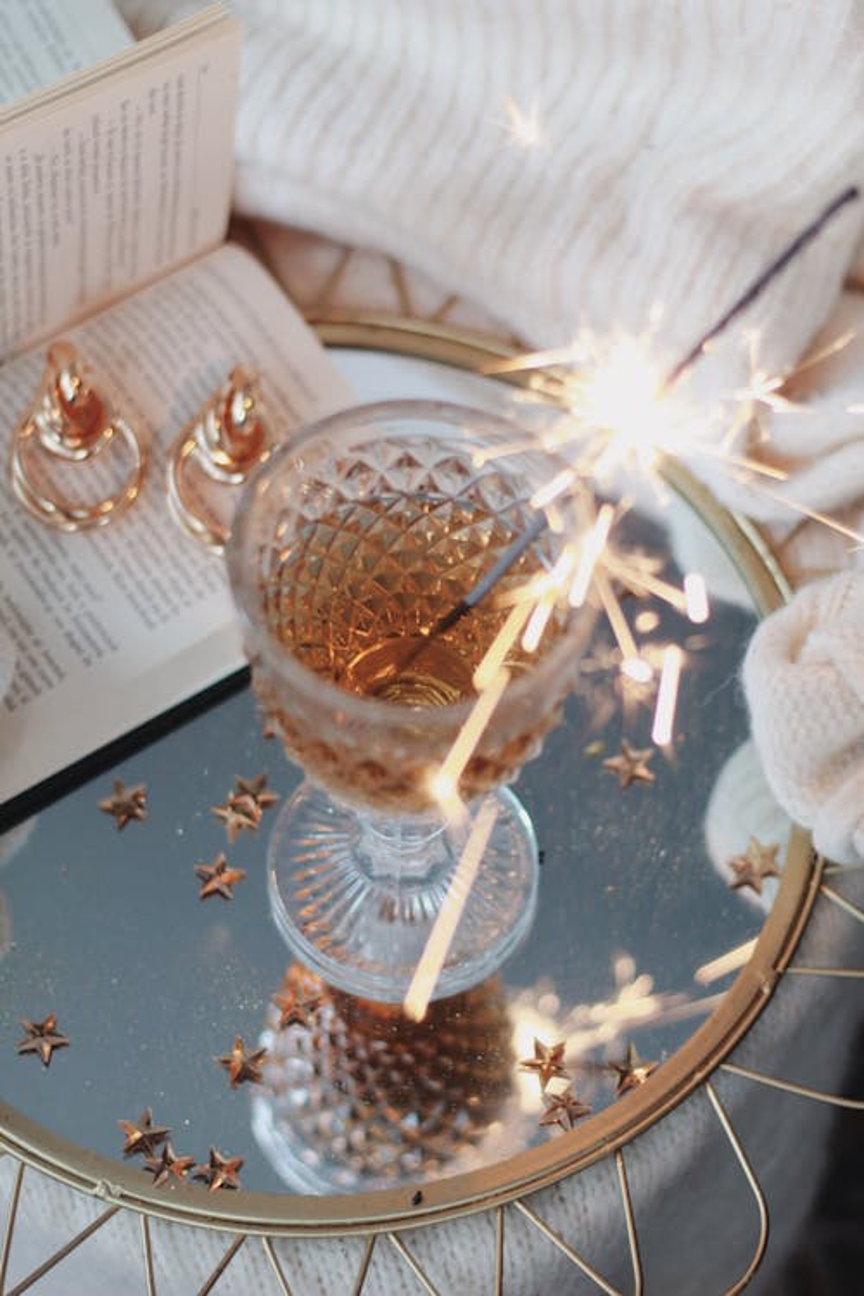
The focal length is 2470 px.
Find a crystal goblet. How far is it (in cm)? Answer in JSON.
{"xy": [400, 681], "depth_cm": 59.7}
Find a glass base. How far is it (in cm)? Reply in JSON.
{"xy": [396, 894], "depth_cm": 63.1}
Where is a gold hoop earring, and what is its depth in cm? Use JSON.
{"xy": [71, 443], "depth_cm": 66.0}
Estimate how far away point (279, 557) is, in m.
0.58
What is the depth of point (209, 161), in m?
0.68
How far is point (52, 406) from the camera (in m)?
0.66
